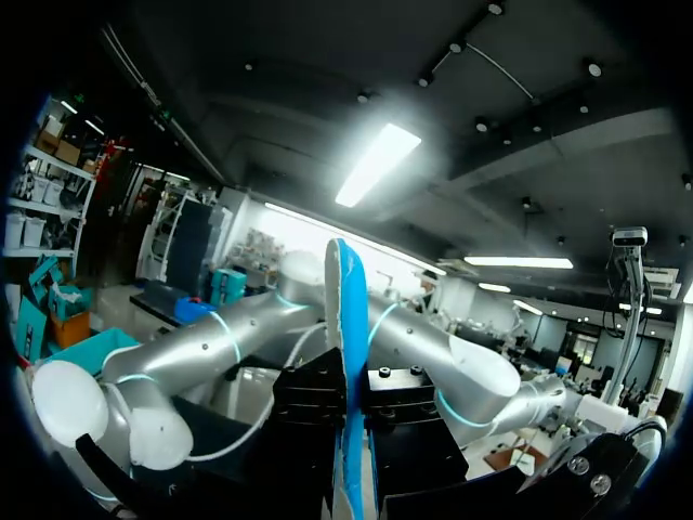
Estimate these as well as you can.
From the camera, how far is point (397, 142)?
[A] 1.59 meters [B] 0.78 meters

A

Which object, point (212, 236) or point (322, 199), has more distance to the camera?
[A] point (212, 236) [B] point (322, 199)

B

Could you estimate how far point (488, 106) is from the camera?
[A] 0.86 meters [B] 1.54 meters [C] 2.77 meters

B

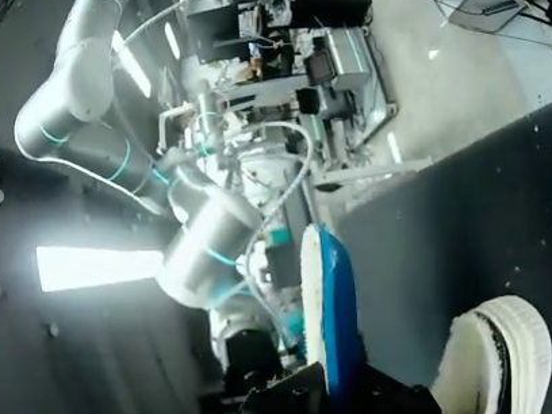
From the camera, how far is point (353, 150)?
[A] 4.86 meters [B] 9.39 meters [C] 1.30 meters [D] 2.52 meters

D

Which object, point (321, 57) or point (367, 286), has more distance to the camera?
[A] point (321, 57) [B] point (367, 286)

A

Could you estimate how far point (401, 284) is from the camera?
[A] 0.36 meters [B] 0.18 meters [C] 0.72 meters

A

